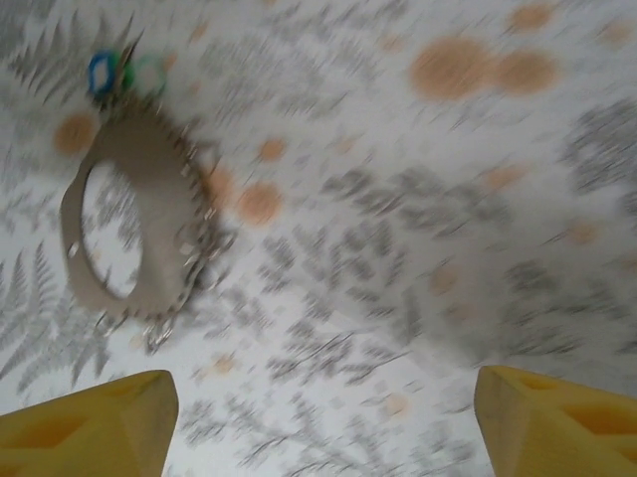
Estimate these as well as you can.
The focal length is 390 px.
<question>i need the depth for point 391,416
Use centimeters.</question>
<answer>18.9cm</answer>
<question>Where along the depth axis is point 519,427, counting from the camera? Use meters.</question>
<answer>0.073m</answer>
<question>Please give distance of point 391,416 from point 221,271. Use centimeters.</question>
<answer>12.7cm</answer>
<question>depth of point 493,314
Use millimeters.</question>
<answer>190mm</answer>
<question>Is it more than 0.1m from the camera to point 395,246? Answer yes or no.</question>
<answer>yes</answer>
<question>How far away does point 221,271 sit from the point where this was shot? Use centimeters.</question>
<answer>23.9cm</answer>
